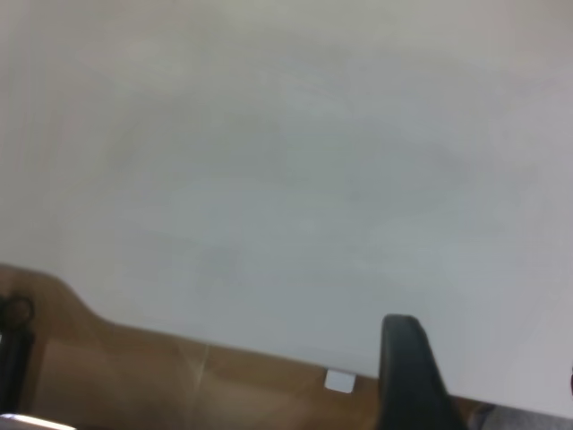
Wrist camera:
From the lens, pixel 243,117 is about 0.452 metres away.
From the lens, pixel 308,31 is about 0.477 metres away.
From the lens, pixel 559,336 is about 0.404 metres away.
